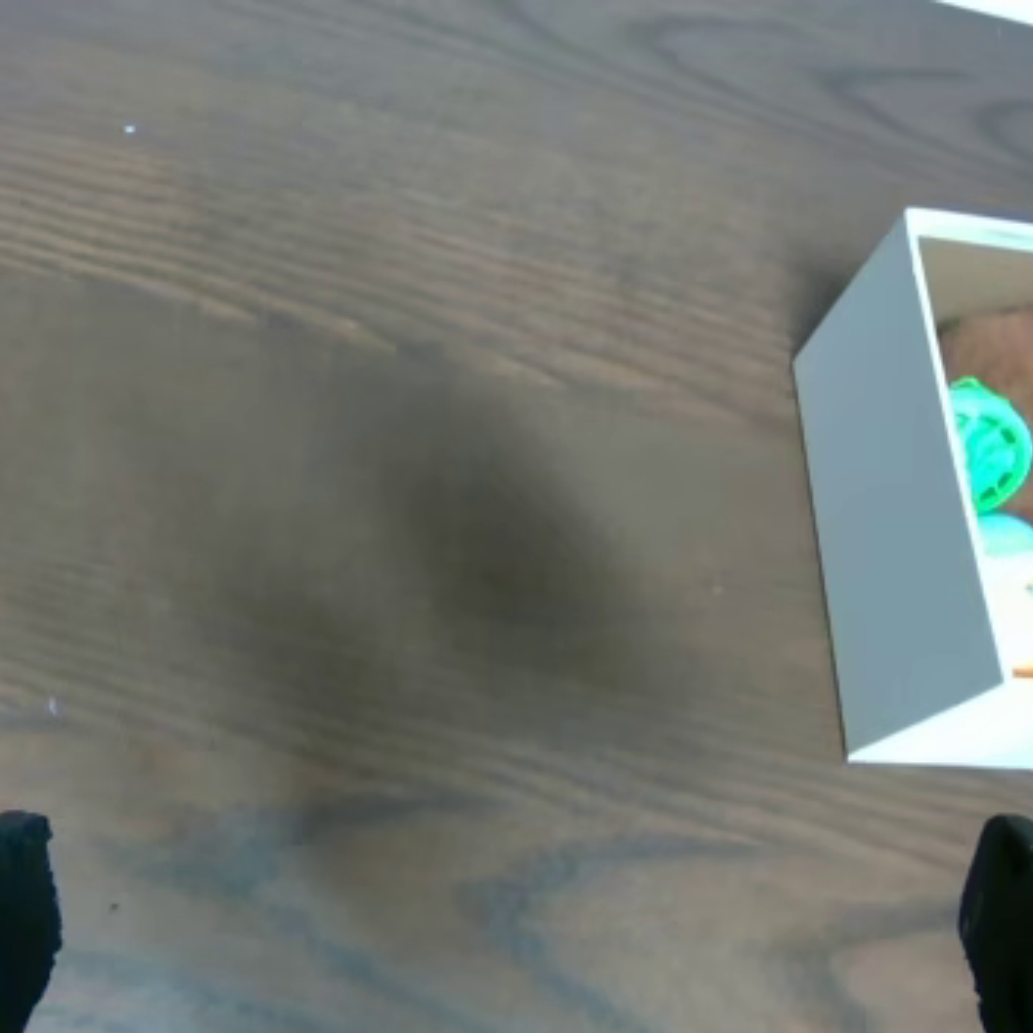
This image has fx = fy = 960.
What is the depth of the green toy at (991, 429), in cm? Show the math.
Real size ≈ 4.3 cm
Opposite edges: (980, 386), (1010, 497)
Size in the image = √((1010 - 980)² + (497 - 386)²) = 115 px
Depth = focal length × real size / size in the image = 960 × 4.3 / 115 = 35.9 cm
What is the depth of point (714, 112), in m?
0.51
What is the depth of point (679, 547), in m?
0.40
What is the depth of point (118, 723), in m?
0.33
